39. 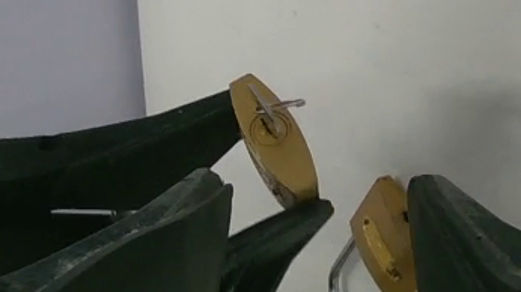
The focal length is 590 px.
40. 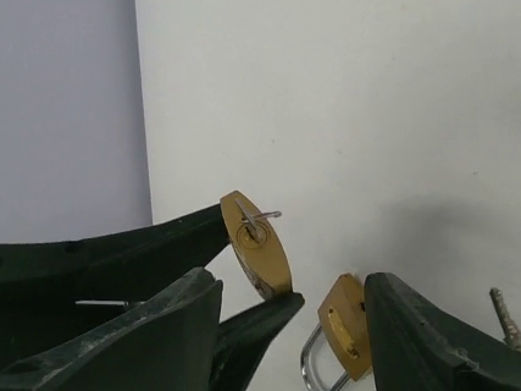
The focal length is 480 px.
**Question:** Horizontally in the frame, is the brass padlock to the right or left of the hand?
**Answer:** right

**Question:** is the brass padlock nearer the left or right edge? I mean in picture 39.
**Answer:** right

